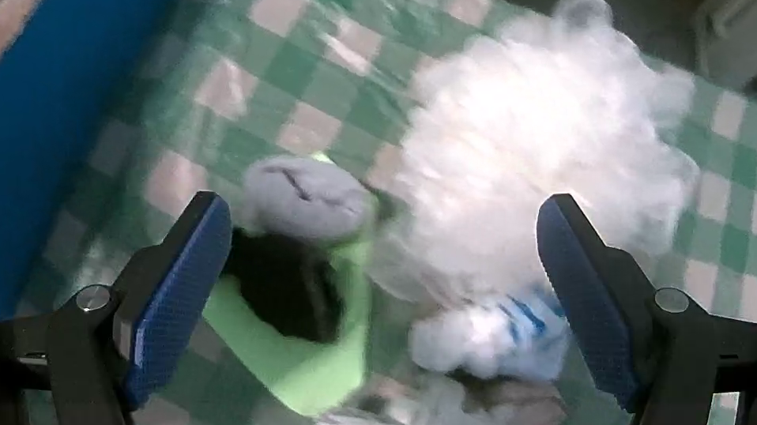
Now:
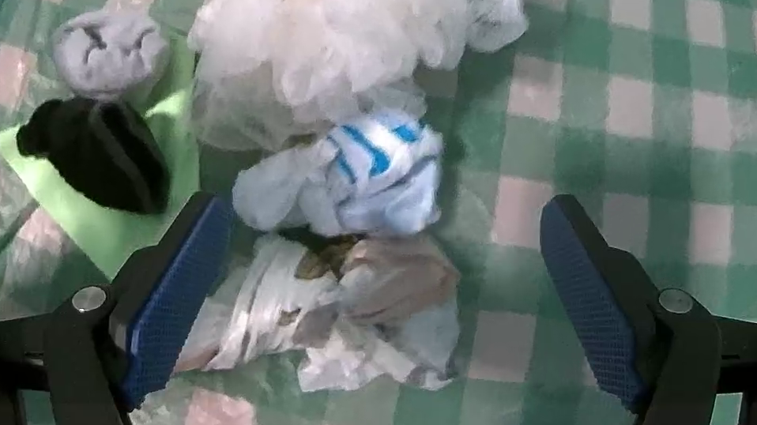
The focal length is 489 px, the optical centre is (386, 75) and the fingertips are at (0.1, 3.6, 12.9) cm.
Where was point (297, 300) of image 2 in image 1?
out of view
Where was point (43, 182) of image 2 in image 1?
[220, 304]
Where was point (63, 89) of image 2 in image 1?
[252, 222]
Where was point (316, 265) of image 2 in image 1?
[473, 402]
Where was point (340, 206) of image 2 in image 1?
[502, 359]
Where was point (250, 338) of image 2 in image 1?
out of view
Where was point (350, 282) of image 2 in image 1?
[498, 415]
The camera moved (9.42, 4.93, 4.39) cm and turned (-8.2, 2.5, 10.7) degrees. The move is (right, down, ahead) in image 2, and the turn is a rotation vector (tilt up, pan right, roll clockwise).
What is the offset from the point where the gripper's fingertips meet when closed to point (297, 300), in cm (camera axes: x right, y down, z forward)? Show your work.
In image 1: out of view, so can't triangulate
Estimated depth ≈ 17.5 cm
Right of the camera ≈ -3.5 cm
Down from the camera ≈ 8.8 cm
From the fingertips = (right, down, depth) − fingertips = (-3.5, 8.8, 17.5) − (0.1, 3.6, 12.9) = (-3.6, 5.2, 4.6) cm
If I closed now, would that point be between the fingertips? no
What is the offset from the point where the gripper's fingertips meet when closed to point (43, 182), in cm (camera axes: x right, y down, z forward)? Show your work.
In image 1: (220, 304)
Lens distortion: too large to triangulate
Estimated depth ≈ 21.0 cm
Right of the camera ≈ -18.3 cm
Down from the camera ≈ 5.7 cm
From the fingertips = (right, down, depth) − fingertips = (-18.3, 5.7, 21.0) − (0.1, 3.6, 12.9) = (-18.4, 2.1, 8.1) cm
If I closed now, would that point be between the fingertips? no
